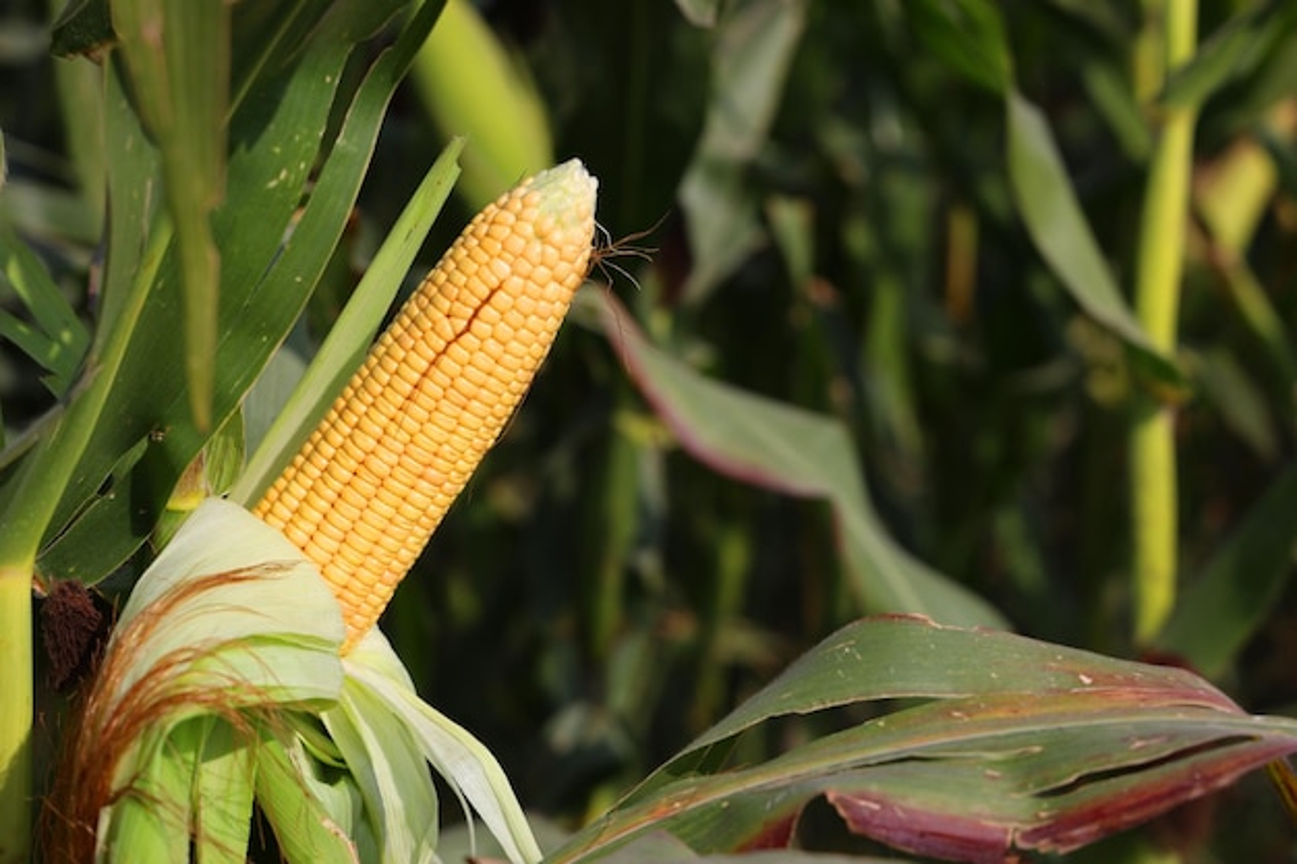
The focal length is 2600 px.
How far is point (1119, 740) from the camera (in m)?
0.779
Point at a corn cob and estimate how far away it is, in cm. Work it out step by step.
Pixel: (436, 392)
Edges: (324, 574), (581, 164)
Size in pixels = sqrt((581 - 324)**2 + (574 - 164)**2) = 484 px
Actual size ~ 15.0 cm
Distance from the camera = focal length * actual size / size in pixels = 2600 * 15.0 / 484 = 80.6 cm
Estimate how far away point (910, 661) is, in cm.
81.2
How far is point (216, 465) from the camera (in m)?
0.825
